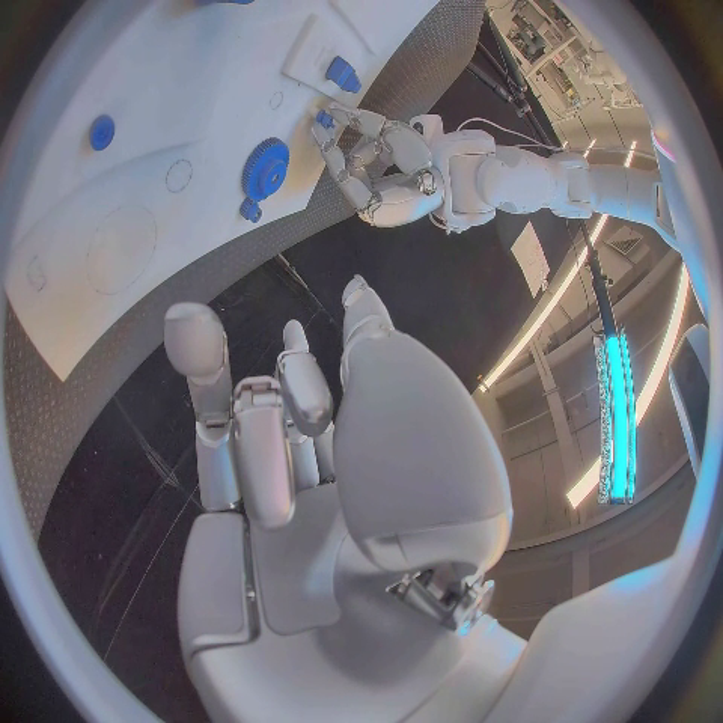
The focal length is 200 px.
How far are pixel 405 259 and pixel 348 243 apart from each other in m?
0.276

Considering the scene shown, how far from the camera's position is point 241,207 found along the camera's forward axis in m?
0.185

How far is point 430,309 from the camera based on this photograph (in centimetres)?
96.5

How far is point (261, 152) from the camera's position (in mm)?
144

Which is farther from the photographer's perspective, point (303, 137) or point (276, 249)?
point (276, 249)

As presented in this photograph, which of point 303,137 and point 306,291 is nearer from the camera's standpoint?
point 303,137

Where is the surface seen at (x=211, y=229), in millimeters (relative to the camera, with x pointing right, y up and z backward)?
(-152, 112, -168)

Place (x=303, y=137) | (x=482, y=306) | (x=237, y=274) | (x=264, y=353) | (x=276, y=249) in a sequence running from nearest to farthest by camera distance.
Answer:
(x=303, y=137), (x=237, y=274), (x=276, y=249), (x=264, y=353), (x=482, y=306)

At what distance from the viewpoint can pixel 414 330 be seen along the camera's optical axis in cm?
100.6

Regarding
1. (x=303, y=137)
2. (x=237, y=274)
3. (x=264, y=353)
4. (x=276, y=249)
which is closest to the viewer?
(x=303, y=137)

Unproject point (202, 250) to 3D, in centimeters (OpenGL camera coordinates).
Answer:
(-16.6, 9.7, -17.4)

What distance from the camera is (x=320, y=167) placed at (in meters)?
0.267

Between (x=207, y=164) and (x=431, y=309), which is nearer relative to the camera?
(x=207, y=164)

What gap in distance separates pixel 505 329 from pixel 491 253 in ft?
1.134

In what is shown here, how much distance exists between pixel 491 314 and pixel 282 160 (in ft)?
3.671

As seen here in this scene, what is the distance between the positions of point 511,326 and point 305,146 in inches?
47.31

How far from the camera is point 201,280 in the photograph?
0.206 m

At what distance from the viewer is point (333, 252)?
90.9 centimetres

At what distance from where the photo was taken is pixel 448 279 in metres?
0.906

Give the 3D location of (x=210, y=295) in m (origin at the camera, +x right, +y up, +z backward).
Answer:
(-0.207, 0.075, -0.245)

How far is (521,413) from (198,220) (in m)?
3.202

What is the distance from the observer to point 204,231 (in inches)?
6.24

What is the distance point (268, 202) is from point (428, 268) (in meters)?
0.842
